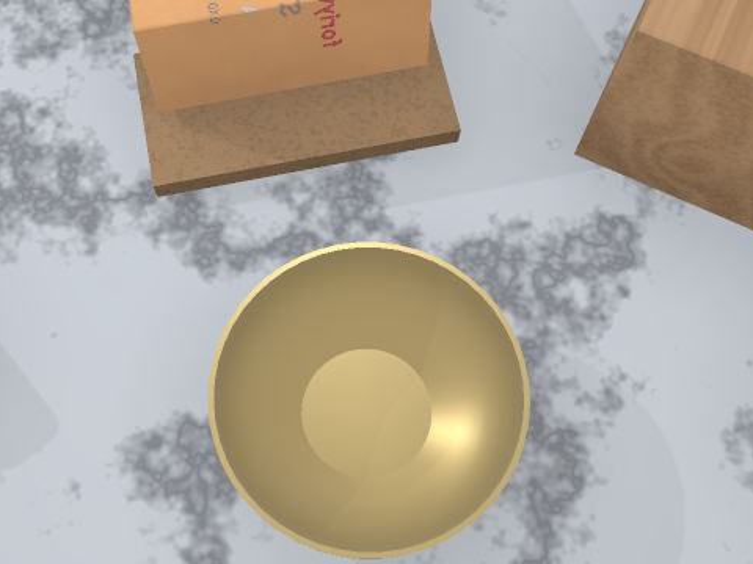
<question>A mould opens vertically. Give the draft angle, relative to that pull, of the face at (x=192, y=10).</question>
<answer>82°.</answer>
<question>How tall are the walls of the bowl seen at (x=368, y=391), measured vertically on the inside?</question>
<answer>27 mm.</answer>
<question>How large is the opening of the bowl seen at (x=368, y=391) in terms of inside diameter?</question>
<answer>81 mm.</answer>
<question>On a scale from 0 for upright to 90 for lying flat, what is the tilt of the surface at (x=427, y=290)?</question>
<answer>33°.</answer>
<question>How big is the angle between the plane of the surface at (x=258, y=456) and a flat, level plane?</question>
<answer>44°.</answer>
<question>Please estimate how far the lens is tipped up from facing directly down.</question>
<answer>19°.</answer>
